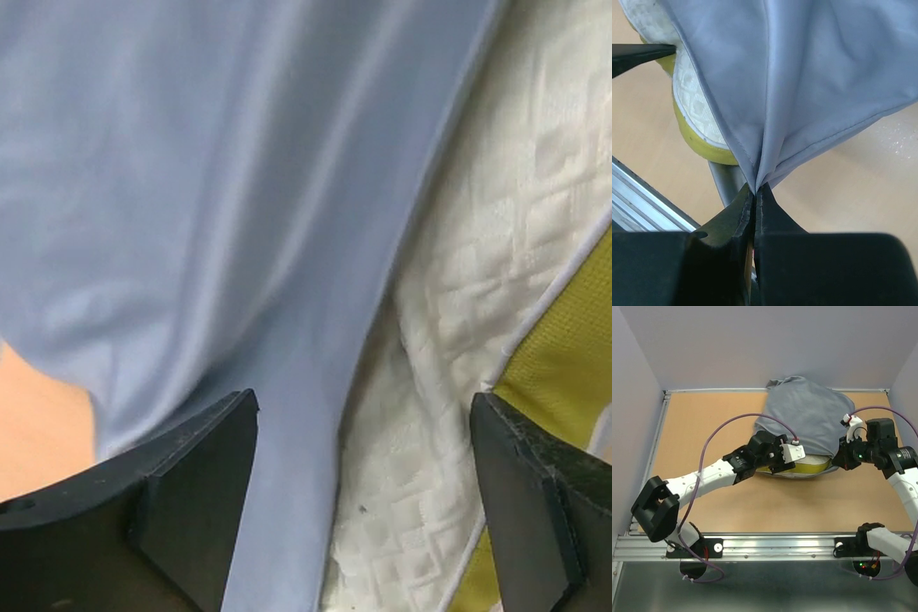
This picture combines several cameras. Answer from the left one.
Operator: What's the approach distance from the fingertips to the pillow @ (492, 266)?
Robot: 16 millimeters
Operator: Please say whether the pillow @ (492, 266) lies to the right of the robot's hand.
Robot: yes
